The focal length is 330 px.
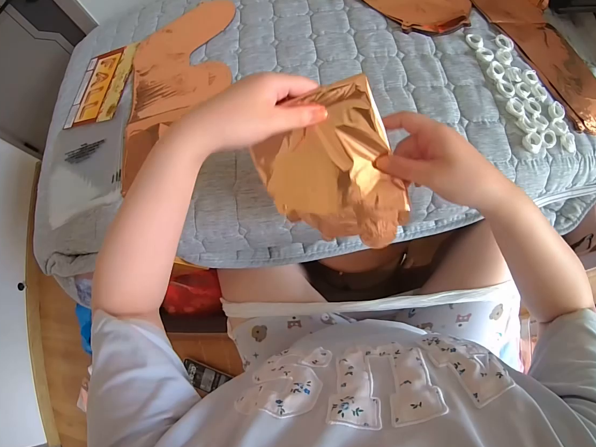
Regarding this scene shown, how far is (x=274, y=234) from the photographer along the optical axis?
453 millimetres

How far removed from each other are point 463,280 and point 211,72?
573 millimetres

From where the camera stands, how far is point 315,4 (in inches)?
19.55

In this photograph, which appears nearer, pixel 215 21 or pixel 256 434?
pixel 256 434

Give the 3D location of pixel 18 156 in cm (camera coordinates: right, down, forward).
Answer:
(-178.9, -40.5, 149.5)

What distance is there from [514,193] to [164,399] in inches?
14.68

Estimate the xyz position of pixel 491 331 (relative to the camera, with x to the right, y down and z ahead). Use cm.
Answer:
(34.9, 19.9, 50.0)

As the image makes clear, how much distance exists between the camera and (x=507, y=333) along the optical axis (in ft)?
1.88

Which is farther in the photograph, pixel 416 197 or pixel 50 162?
pixel 50 162

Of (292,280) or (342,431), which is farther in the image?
(292,280)

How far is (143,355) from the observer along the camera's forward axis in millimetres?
268

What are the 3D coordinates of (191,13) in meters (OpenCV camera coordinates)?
(-0.221, -0.427, 0.548)

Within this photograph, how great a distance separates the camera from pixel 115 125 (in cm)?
51.1

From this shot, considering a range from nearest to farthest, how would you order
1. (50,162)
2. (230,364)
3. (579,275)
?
1. (579,275)
2. (50,162)
3. (230,364)

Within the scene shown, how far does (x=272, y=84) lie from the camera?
285 millimetres

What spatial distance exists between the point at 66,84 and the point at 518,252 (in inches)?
35.23

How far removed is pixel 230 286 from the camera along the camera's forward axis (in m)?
0.62

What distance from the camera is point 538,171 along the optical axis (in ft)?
1.22

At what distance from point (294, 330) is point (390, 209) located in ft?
1.11

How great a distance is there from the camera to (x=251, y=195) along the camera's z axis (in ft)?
1.44

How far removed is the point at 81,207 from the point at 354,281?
0.84 metres

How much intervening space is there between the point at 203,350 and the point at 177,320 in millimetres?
106

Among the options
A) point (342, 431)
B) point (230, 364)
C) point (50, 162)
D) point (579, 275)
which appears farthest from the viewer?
point (230, 364)
